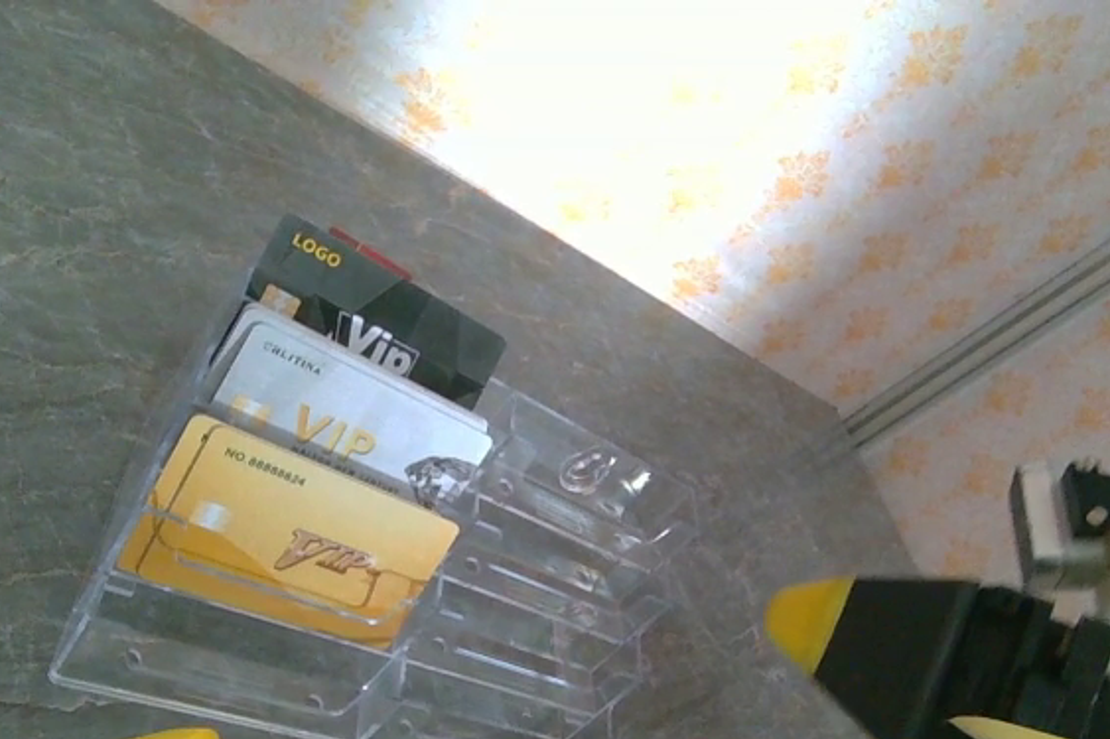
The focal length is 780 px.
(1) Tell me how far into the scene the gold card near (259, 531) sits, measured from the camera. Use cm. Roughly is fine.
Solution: Roughly 24 centimeters from the viewpoint.
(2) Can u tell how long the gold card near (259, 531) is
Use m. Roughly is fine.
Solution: I'd say 0.09 meters.
